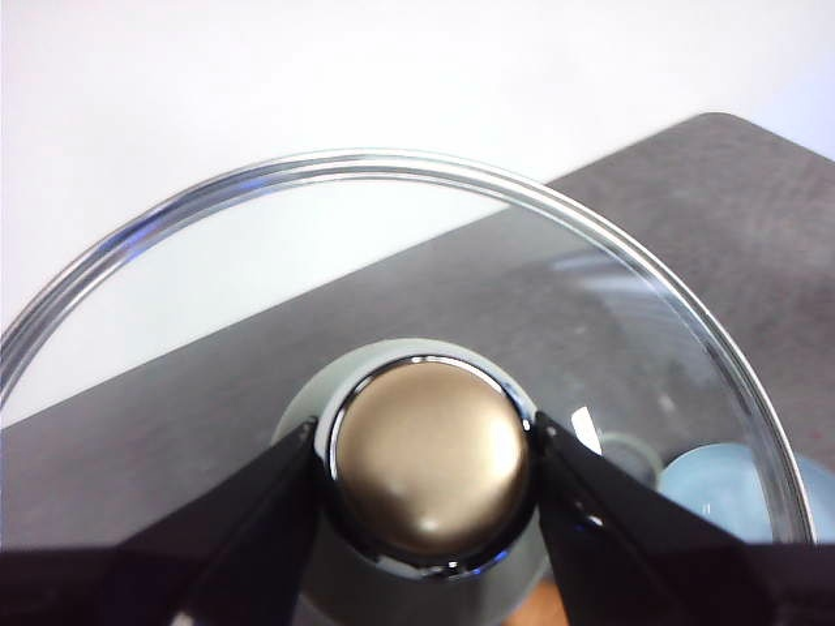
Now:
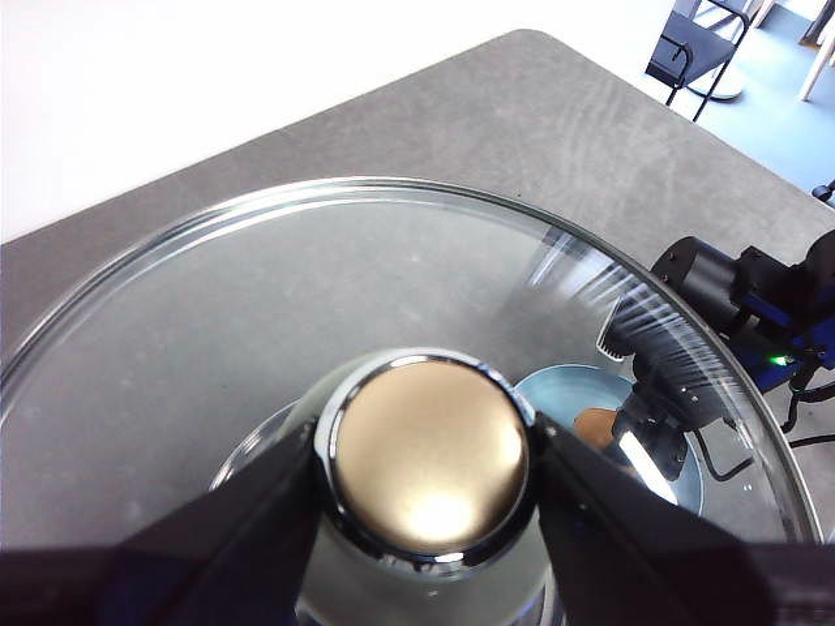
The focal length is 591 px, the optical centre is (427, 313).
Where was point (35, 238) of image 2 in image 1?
[276, 308]
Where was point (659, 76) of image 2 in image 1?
out of view
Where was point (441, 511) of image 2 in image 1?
moved
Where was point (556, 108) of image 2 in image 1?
[741, 187]
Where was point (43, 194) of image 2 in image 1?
[284, 275]
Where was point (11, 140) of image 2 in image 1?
[266, 234]
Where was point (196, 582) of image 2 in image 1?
on the gripper
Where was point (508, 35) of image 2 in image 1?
[692, 120]
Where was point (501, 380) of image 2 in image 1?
moved
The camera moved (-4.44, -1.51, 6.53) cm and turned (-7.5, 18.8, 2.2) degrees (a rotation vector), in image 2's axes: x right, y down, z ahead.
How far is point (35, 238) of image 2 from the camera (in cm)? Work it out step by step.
Match in image 1: (276, 308)
Lens distortion: small
Without the rotation = (276, 308) rotated by (7.5, -18.8, -2.2) degrees = (36, 233)
Disparity in y = 233 - 238 = -5 px, too small to triangulate
Depth ≈ 65.1 cm
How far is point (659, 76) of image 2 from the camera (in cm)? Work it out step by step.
Match in image 1: out of view, so can't triangulate
Depth ≈ 187.6 cm
